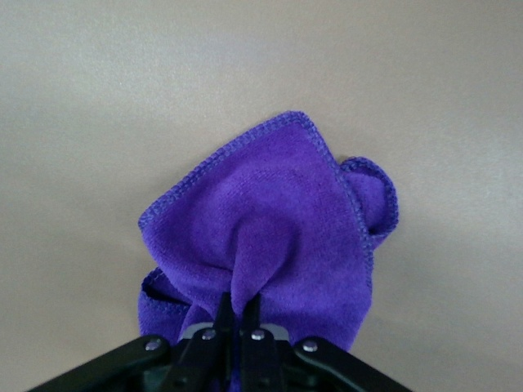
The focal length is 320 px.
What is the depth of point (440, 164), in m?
0.17
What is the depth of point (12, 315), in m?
0.18
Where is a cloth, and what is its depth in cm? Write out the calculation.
Position in the image: (280, 222)
Endpoints: (139, 224), (389, 232)
Apparent size = √((389 - 139)² + (232 - 224)²) = 250 px
Physical size ≈ 12.6 cm
Distance from the camera = focal length · physical size / apparent size = 320 · 12.6 / 250 = 16.1 cm
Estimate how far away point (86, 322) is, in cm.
18.4
